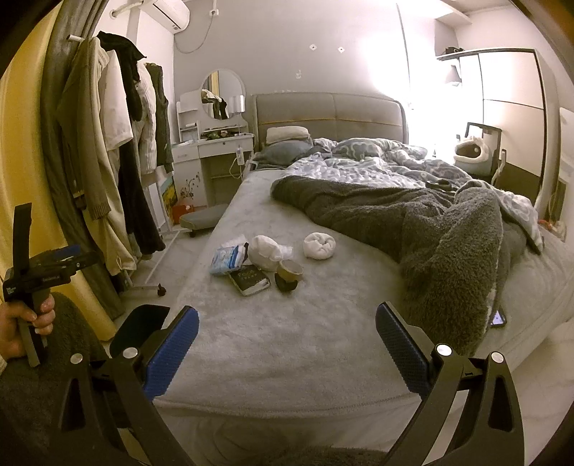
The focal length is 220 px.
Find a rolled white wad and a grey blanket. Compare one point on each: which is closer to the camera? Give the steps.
Rolled white wad: at (319, 245), depth ≈ 43.7 cm
Grey blanket: at (430, 222), depth ≈ 30.1 cm
Depths: 30.1 < 43.7
Answer: grey blanket
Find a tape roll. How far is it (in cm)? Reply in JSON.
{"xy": [288, 274], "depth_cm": 37.1}
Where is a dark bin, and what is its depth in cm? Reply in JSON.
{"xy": [138, 322], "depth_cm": 49.9}
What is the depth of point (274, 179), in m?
1.103
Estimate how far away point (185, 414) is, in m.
0.182
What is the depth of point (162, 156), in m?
1.114
